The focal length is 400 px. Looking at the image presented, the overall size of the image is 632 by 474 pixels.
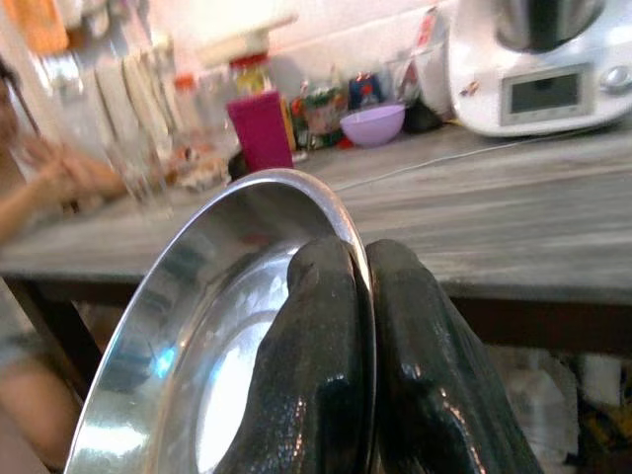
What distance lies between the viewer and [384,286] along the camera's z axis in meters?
0.077

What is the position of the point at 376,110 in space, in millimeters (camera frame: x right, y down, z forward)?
(130, -260, 860)

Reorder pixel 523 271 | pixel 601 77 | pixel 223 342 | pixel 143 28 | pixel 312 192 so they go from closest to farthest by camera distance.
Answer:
pixel 312 192 < pixel 223 342 < pixel 523 271 < pixel 601 77 < pixel 143 28

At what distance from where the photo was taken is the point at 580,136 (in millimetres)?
562

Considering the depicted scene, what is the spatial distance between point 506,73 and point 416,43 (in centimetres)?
30.3

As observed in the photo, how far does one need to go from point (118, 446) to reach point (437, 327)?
0.172 metres

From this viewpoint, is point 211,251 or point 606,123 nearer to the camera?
point 211,251

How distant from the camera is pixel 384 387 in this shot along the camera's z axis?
0.065 metres

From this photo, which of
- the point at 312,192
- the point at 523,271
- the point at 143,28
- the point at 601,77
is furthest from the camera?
the point at 143,28

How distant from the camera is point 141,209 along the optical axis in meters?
0.723

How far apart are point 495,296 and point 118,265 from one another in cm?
47.2

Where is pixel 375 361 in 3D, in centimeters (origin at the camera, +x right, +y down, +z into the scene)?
(1.0, 2.3, 7.0)

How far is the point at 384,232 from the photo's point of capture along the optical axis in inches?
17.06

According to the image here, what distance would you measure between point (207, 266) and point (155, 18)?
1183mm

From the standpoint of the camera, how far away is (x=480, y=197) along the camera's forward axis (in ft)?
1.492

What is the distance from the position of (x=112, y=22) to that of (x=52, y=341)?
912 millimetres

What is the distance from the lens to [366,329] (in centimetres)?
7.5

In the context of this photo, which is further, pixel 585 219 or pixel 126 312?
pixel 585 219

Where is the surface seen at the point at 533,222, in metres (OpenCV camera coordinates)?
(0.203, -0.008, 0.373)

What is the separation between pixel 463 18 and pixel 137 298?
0.711 metres

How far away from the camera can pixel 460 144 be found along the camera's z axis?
0.674 m

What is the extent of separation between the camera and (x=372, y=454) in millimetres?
66

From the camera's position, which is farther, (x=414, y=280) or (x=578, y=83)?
(x=578, y=83)
